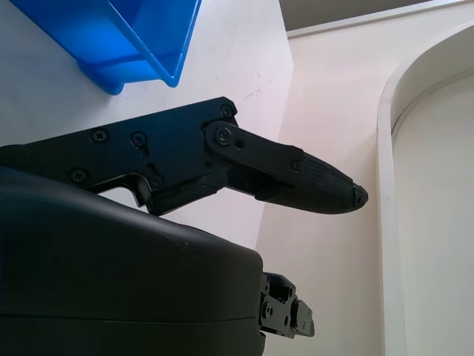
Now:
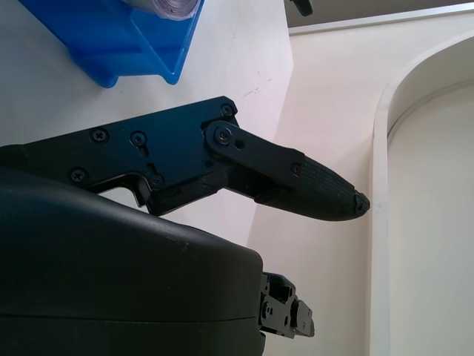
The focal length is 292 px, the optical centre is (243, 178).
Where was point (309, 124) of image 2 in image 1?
[313, 124]
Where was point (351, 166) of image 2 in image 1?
[357, 163]
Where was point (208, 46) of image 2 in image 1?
[208, 52]
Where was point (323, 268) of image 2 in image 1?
[334, 264]
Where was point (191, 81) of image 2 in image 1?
[193, 87]
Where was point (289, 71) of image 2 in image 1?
[290, 73]
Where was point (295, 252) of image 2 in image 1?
[305, 250]
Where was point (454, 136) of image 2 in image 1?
[459, 126]
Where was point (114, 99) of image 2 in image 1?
[120, 105]
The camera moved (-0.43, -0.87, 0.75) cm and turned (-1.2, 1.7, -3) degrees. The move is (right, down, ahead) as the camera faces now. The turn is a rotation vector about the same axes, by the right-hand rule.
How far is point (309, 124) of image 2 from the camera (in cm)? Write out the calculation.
Match in image 1: (313, 124)
Lens distortion: small
With the camera's turn undone = (313, 124) rotated by (1.2, -1.7, 3) degrees = (307, 122)
Parallax in x = 307 - 309 = -2 px, too small to triangulate
Estimated depth ≈ 69.8 cm
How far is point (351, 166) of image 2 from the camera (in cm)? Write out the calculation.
Match in image 1: (357, 163)
Lens distortion: small
With the camera's turn undone = (357, 163) rotated by (1.2, -1.7, 3) degrees = (348, 163)
Parallax in x = 348 - 351 = -3 px, too small to triangulate
Estimated depth ≈ 61.5 cm
